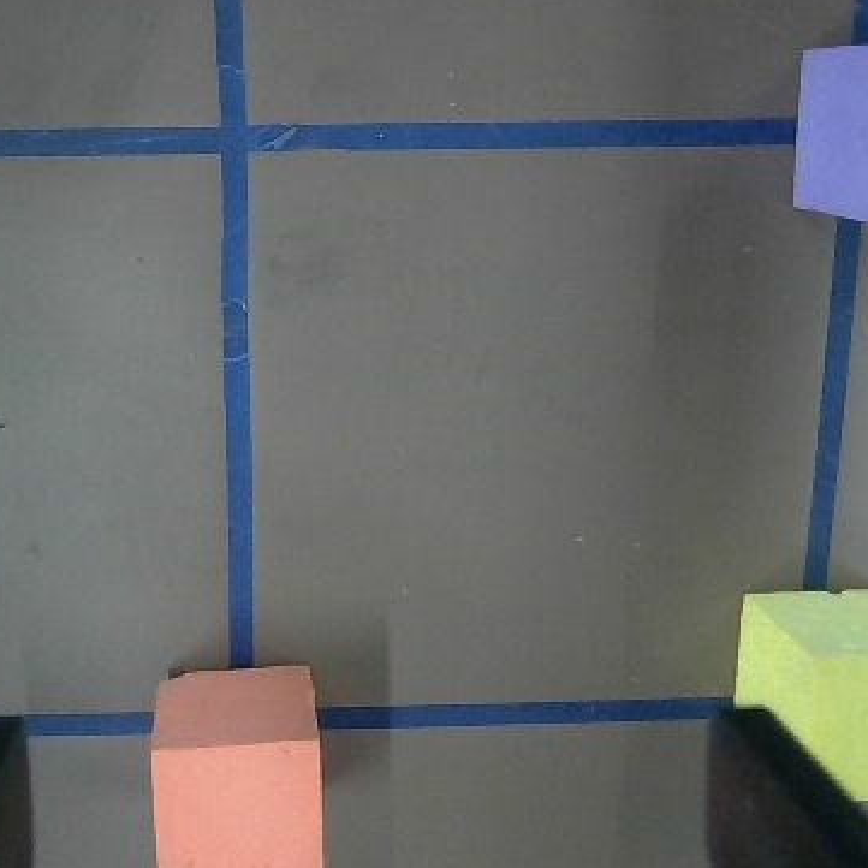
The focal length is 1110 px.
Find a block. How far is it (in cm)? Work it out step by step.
Position in the image: (234, 736)
Endpoints: (152, 785), (320, 774)
Span in pixels = √((320 - 152)² + (785 - 774)²) = 168 px
True span ≈ 6.1 cm
Distance = focal length × true span / span in pixels = 1110 × 6.1 / 168 = 40.3 cm
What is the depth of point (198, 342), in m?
0.43
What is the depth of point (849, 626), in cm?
42.7
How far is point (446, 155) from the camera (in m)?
0.42
